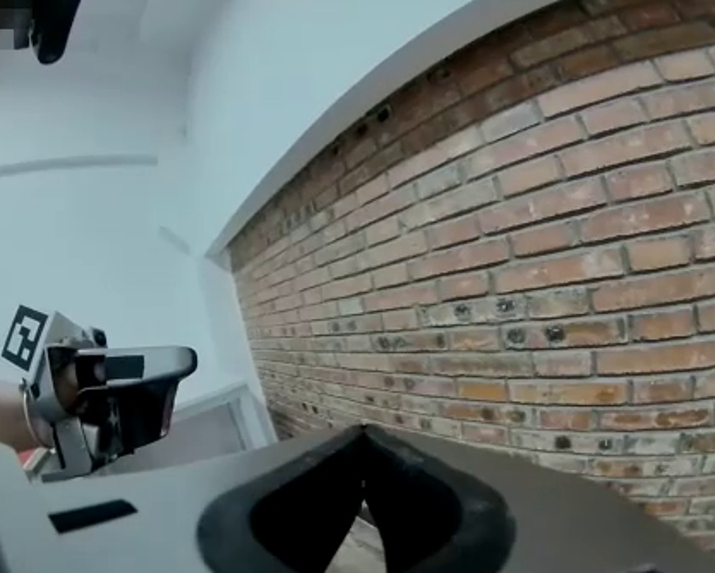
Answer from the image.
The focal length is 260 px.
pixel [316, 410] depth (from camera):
104.0 centimeters
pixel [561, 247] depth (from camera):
38.8 centimeters
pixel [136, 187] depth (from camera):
126.2 centimeters
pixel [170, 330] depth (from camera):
126.4 centimeters
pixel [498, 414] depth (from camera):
50.1 centimeters
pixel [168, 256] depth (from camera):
133.0 centimeters
